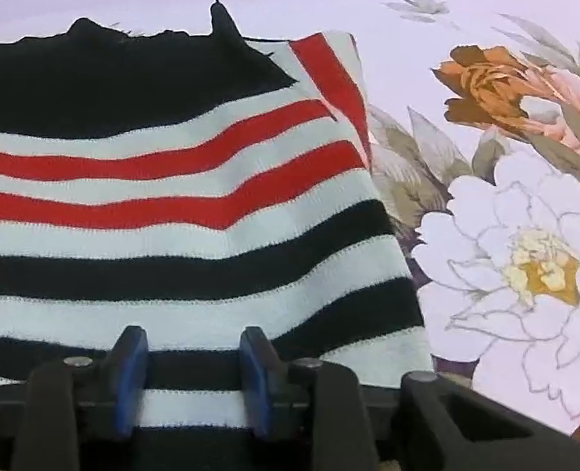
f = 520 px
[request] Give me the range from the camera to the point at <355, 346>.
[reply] around 15.1 cm
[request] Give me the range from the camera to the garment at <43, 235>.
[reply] around 18.2 cm
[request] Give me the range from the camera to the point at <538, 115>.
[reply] around 27.5 cm
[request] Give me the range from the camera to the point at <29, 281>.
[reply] around 16.7 cm
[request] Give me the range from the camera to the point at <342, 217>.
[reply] around 18.2 cm
